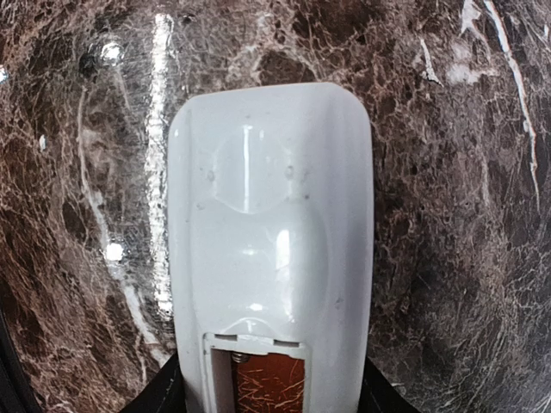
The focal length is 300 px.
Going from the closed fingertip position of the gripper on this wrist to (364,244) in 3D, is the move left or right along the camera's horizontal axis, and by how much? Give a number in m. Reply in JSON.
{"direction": "right", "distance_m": 0.021}

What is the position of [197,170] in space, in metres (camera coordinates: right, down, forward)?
(-0.016, -0.008, 0.065)

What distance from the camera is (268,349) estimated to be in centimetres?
6.3

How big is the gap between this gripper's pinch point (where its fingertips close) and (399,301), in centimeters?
5.0

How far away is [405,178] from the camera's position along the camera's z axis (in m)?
0.088

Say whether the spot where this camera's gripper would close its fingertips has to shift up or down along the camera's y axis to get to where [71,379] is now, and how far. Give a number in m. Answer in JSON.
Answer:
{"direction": "down", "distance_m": 0.027}

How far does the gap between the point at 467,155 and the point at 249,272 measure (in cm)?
8.6

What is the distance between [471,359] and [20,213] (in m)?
0.202

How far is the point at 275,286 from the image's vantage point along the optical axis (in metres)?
0.061

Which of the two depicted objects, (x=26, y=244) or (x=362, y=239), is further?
(x=26, y=244)

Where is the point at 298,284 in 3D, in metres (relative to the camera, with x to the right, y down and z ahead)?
(0.006, 0.016, 0.060)

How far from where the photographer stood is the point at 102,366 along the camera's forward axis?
9.7 cm

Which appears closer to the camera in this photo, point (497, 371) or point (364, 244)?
point (364, 244)

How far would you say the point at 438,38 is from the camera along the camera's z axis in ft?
0.268

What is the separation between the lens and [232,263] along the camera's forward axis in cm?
6.3

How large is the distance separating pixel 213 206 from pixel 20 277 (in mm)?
100

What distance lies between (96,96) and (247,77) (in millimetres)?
51

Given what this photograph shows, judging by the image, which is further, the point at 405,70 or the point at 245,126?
the point at 405,70

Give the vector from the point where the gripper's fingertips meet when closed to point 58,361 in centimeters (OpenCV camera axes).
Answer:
(-9.4, 1.7, 0.3)

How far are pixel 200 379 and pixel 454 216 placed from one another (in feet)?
0.318

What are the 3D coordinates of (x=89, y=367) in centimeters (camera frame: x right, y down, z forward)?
(-7.6, 6.8, 9.7)

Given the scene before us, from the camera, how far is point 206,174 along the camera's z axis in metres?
0.064

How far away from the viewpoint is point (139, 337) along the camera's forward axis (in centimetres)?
9.5

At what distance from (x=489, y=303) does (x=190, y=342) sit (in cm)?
11.7

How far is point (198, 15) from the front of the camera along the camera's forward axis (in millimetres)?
80
